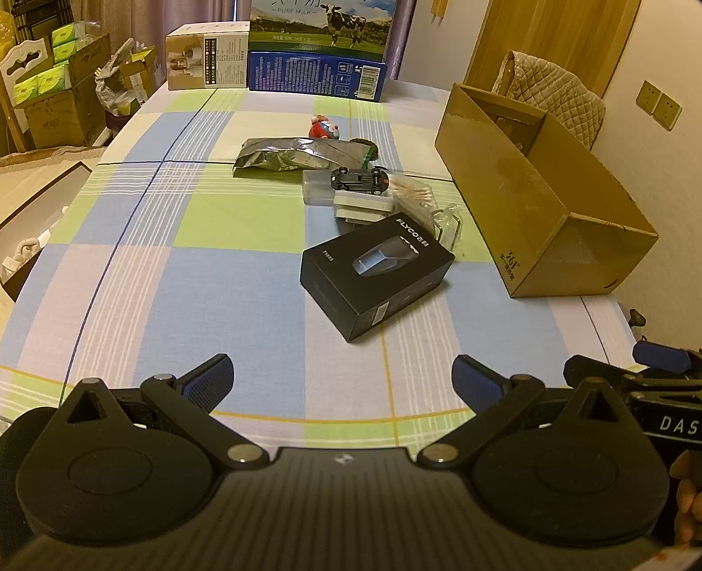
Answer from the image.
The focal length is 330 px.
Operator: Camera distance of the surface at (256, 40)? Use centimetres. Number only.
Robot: 48.9
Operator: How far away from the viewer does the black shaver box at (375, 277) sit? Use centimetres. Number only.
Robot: 28.6
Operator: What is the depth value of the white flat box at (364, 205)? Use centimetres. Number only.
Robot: 33.4
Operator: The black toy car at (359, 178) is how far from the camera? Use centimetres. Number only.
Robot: 36.6
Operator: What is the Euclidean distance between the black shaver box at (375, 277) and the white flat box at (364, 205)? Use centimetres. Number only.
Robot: 8.9
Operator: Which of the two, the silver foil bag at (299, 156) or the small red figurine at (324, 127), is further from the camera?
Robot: small red figurine
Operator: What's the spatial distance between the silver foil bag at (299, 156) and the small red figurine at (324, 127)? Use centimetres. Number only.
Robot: 9.5
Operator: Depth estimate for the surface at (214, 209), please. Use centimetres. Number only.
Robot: 35.9
